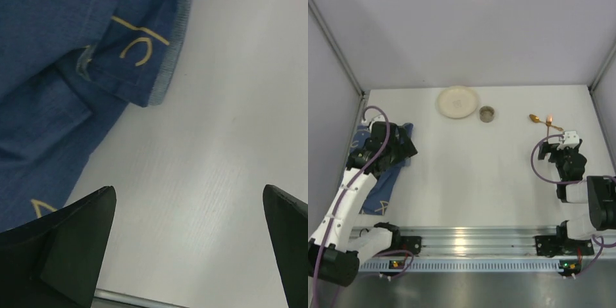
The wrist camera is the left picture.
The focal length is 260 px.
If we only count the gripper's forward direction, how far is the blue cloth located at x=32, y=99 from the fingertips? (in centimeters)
14.4
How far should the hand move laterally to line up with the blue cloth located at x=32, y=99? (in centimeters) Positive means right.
-17.1
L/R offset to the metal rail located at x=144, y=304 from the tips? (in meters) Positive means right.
-0.060
